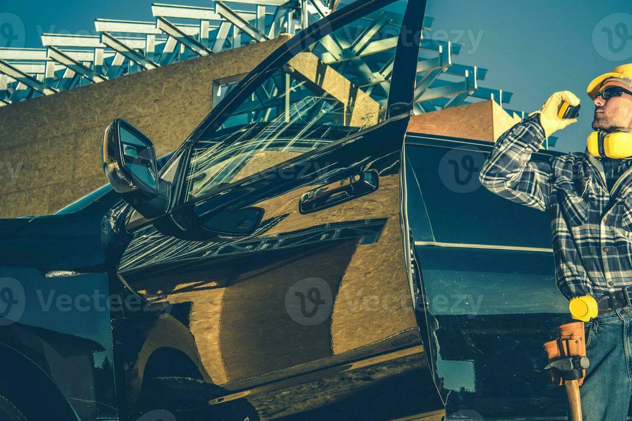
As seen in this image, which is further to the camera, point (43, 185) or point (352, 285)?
point (43, 185)

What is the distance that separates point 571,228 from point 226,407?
1.38 m

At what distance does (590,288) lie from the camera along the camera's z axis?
2.51 metres

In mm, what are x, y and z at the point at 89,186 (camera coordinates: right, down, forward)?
(-4501, -484, 14526)

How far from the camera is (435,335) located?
2.60m

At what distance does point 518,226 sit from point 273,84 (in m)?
1.18

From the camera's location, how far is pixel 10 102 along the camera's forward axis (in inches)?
633

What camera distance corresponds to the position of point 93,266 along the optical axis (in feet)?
8.41

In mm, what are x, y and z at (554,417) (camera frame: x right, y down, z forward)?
(908, 788, 2723)

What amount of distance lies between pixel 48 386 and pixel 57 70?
47.2ft

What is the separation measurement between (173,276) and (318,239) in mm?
530

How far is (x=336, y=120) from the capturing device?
249 centimetres

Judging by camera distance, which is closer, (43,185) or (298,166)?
(298,166)

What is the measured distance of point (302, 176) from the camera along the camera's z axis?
2383mm

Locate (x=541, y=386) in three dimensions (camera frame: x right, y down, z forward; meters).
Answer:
(0.86, 0.67, 2.71)

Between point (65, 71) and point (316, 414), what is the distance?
47.4ft

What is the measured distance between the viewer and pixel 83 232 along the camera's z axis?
2639 mm

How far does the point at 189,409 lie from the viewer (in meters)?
2.44

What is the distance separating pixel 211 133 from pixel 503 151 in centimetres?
109

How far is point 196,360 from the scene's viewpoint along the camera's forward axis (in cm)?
244

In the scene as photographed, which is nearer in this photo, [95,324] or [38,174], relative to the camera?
[95,324]
